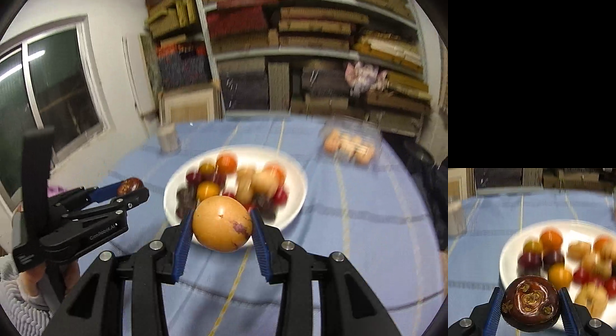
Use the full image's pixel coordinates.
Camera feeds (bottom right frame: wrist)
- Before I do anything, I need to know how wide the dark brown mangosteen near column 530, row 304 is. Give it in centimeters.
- Maybe 3.9cm.
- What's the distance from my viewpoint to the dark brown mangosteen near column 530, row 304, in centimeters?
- I'd estimate 10.2cm.
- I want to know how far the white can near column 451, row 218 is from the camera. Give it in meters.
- 0.352m.
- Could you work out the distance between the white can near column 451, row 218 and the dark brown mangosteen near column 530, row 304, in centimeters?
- Just about 33.0cm.
